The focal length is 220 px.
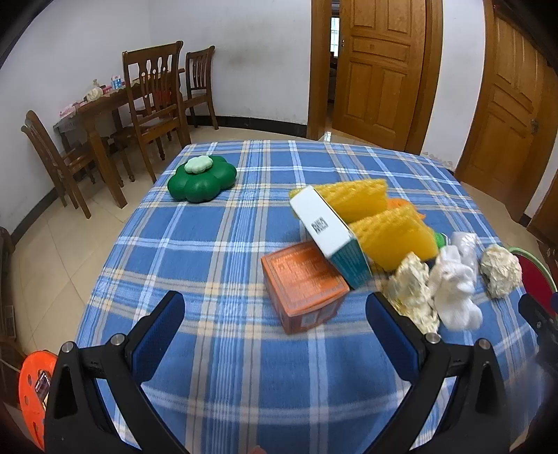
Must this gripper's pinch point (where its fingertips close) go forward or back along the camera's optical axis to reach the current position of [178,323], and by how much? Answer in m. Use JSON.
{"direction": "back", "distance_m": 0.034}

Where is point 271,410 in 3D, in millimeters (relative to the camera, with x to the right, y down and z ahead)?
(-3, 119, 107)

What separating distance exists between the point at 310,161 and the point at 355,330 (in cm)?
25.9

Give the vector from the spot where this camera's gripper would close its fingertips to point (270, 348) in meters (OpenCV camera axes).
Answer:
(-0.004, 0.050, 0.009)

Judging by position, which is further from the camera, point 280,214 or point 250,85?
point 250,85

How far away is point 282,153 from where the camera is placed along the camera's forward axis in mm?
345

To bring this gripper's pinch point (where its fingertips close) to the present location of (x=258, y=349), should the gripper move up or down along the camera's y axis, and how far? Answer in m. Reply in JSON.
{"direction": "down", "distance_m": 0.051}

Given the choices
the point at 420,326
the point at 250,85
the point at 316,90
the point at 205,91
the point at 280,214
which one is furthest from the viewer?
the point at 205,91

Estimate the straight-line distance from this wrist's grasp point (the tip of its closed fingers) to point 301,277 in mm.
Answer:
17

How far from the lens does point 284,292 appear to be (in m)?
0.127

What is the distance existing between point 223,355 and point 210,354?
1.1 cm

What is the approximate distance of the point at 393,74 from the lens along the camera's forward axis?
1208 mm

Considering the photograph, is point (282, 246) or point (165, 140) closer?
point (282, 246)

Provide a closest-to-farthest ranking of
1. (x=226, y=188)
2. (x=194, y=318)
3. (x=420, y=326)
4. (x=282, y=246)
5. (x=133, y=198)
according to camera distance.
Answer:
1. (x=420, y=326)
2. (x=194, y=318)
3. (x=282, y=246)
4. (x=226, y=188)
5. (x=133, y=198)

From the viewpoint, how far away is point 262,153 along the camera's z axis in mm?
349

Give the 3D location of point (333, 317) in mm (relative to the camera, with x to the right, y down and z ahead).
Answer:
(45, 68, 155)

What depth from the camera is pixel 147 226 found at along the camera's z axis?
22.9 cm

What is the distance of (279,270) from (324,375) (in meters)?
0.083

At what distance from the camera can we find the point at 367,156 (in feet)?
1.143

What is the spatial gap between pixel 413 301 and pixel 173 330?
15.2 centimetres

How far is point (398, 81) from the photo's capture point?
1.221 metres

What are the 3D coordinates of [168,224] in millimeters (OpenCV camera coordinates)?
(-126, -8, 229)

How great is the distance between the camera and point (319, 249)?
147 mm

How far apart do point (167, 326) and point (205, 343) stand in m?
0.071

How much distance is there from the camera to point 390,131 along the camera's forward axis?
1.546 metres

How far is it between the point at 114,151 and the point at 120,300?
2.262m

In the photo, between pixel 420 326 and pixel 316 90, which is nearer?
pixel 420 326
